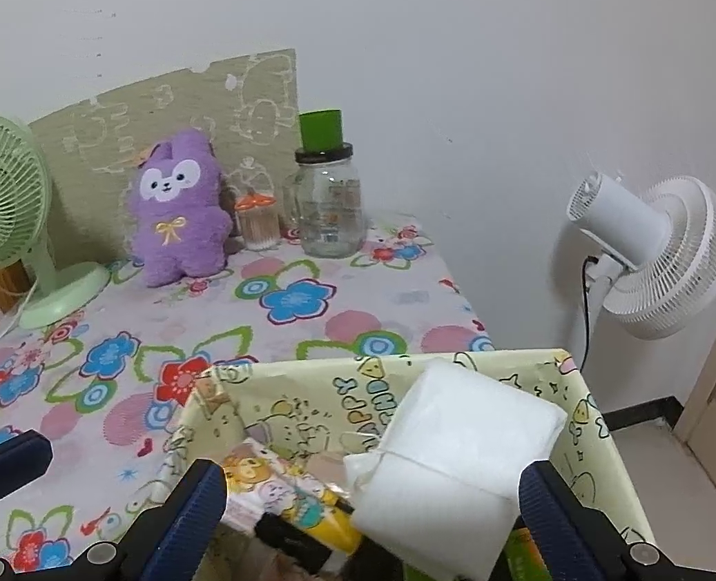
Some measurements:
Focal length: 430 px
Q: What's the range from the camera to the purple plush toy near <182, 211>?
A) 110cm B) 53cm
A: B) 53cm
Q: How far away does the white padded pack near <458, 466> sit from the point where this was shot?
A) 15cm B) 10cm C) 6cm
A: A) 15cm
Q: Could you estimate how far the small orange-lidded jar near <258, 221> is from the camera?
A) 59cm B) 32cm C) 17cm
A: A) 59cm
